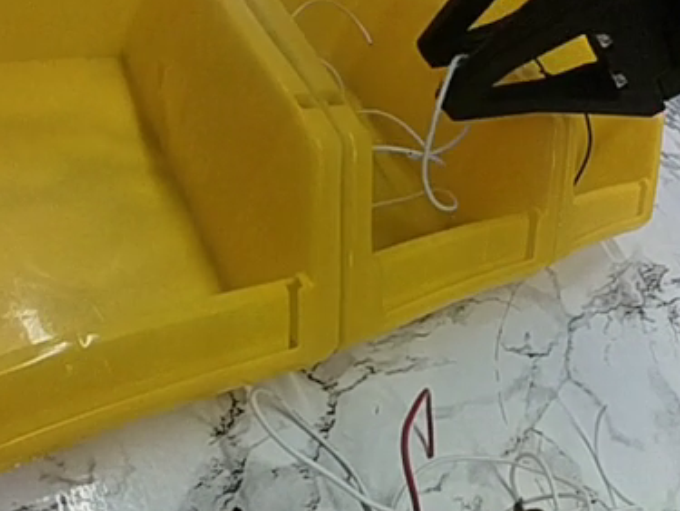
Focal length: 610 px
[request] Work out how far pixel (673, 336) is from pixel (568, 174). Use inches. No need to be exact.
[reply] Approximately 6 inches
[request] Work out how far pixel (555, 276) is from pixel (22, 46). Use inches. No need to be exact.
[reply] Approximately 11 inches
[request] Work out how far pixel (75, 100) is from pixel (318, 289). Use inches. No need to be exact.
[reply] Approximately 5 inches
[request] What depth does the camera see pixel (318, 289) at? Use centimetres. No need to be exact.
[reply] Approximately 17 centimetres
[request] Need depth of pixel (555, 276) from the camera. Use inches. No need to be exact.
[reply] Approximately 12 inches
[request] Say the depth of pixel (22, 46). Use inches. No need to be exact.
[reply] Approximately 9 inches
